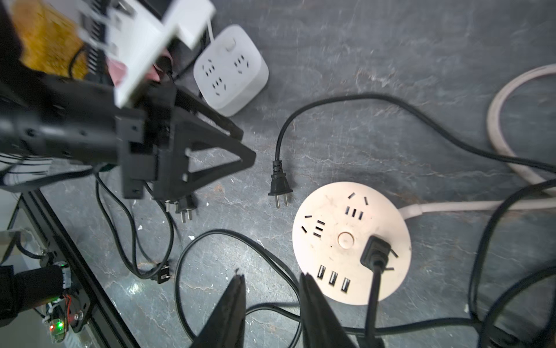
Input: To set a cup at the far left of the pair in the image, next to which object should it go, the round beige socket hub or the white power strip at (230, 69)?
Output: The white power strip.
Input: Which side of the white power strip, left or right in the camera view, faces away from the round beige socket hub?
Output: Left.
